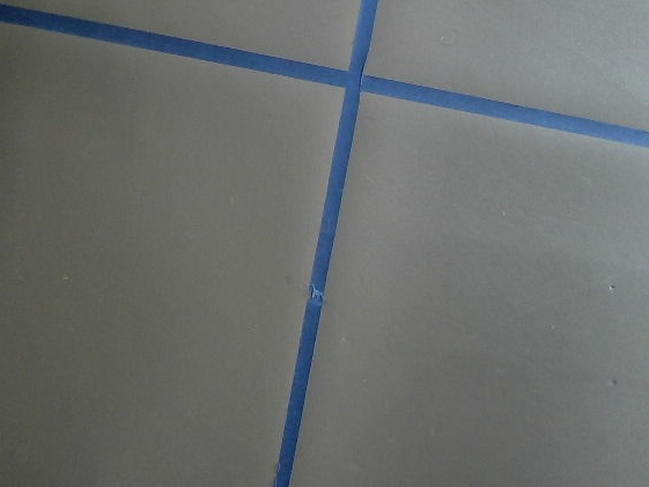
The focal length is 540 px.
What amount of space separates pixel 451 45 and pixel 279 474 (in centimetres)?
29.4

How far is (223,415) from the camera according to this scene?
0.347m

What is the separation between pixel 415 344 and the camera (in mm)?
348

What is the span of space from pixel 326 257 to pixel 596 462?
0.765 ft

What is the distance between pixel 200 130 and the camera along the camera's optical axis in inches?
12.91

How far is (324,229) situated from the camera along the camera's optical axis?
338 millimetres

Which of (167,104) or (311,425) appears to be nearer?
(167,104)

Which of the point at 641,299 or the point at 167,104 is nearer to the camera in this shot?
the point at 167,104

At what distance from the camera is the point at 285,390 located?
1.138ft

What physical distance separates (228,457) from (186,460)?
0.027 metres

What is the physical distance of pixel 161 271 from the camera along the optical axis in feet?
1.101

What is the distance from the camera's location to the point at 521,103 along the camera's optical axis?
0.335 metres

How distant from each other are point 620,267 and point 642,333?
0.048 m

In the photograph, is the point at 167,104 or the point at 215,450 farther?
the point at 215,450

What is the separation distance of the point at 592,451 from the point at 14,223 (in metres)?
0.403

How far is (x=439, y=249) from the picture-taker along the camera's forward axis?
13.47 inches

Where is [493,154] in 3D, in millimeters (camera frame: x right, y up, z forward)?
(106, 56, 337)

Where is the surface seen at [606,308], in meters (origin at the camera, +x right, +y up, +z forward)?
(0.186, -0.043, 0.351)

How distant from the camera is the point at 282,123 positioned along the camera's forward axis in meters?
0.330

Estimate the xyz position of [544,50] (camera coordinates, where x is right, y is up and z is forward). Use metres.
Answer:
(0.136, 0.119, 0.332)

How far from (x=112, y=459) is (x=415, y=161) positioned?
27.2 cm
